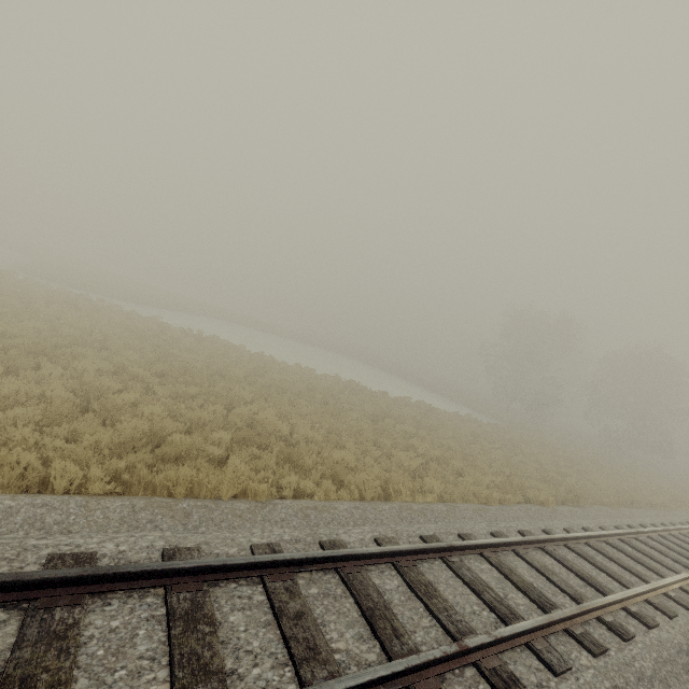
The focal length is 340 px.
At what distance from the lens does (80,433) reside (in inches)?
263

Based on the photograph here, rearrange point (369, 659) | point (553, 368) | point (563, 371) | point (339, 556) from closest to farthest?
point (369, 659), point (339, 556), point (563, 371), point (553, 368)

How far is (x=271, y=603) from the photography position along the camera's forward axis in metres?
3.84

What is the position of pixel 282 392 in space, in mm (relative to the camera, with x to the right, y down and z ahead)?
(-2824, 2186, 15719)

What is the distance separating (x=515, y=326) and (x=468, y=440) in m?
29.1

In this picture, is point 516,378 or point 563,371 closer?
point 516,378

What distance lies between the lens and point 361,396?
1923 cm

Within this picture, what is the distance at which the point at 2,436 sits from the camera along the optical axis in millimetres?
5473

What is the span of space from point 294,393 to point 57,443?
406 inches

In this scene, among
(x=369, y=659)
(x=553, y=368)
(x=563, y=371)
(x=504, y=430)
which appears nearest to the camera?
(x=369, y=659)

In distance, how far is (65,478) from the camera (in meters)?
5.33

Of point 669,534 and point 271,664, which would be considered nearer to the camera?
point 271,664

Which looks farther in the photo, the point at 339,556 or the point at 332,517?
the point at 332,517

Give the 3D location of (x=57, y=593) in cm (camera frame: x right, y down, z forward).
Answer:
(-262, 227, 314)

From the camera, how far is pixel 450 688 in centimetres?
360

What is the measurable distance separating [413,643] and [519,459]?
54.5 ft

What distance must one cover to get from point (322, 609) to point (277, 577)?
64 centimetres

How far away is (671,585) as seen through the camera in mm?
7727

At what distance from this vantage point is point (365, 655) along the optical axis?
12.0 feet

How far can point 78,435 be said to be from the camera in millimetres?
6734

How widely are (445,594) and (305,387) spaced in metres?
13.6
